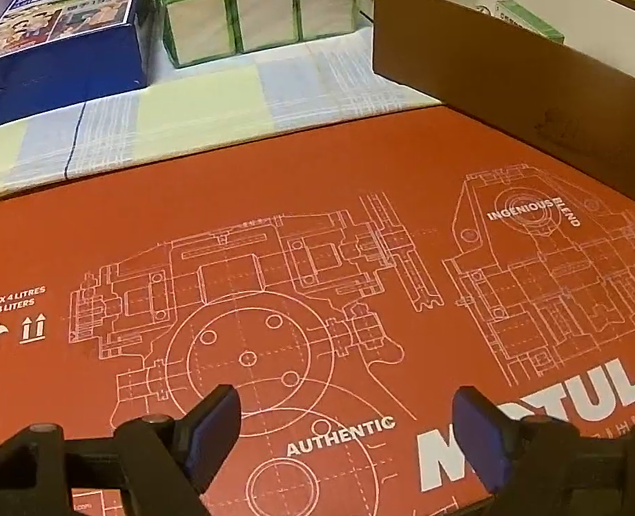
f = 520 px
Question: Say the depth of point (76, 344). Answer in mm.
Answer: 350

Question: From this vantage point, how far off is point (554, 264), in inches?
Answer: 15.0

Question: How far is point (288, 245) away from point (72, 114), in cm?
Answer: 34.9

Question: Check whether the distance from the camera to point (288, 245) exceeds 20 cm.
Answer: Yes

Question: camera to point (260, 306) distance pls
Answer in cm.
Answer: 36.8

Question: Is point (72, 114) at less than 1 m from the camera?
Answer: Yes

